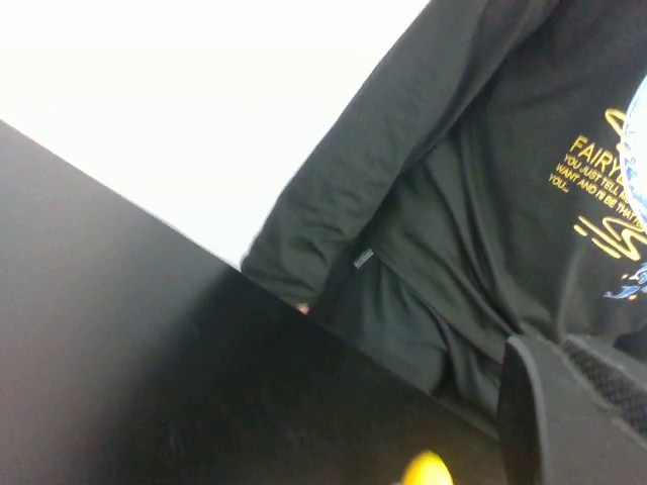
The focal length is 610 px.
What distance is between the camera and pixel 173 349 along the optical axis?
356 mm

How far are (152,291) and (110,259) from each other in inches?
1.27

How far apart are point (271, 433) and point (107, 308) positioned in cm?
11.8

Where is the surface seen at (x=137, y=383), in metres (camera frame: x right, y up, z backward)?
(-0.093, -0.066, -0.317)

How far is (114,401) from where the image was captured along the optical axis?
0.975ft

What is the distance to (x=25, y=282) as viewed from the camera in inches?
12.64

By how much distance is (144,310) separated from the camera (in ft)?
1.199

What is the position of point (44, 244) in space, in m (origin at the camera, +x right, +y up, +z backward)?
(-0.158, 0.007, -0.355)

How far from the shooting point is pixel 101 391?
29.7cm

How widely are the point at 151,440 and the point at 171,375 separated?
49mm

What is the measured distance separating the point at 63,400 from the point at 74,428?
0.60 inches

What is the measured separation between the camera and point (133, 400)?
12.03 inches

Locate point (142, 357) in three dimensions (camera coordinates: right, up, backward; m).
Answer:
(-0.096, -0.055, -0.333)

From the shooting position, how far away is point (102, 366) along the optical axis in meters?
0.310

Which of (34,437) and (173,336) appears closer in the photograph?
(34,437)

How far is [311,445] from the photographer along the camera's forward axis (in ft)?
1.226

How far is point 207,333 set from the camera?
0.389 meters

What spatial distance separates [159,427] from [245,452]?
52 millimetres

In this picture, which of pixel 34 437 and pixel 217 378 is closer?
pixel 34 437

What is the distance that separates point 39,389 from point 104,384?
0.033m

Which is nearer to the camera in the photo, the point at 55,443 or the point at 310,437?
the point at 55,443
